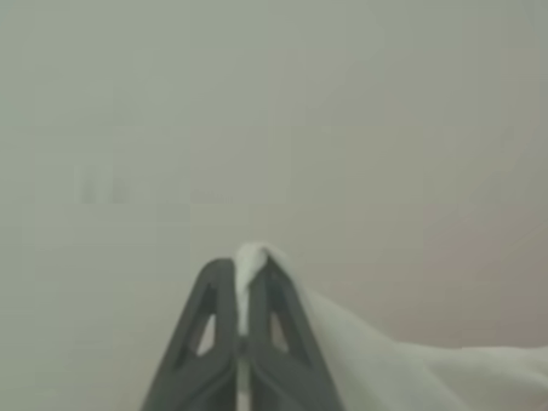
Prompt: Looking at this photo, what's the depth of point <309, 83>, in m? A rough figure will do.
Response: approx. 0.26 m

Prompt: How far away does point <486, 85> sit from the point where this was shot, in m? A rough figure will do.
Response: approx. 0.28 m

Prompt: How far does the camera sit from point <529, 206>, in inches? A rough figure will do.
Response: approx. 12 in

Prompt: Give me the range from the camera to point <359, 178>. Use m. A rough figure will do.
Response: approx. 0.28 m

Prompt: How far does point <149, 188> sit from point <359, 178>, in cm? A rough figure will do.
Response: approx. 10 cm

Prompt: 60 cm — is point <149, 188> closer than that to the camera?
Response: yes

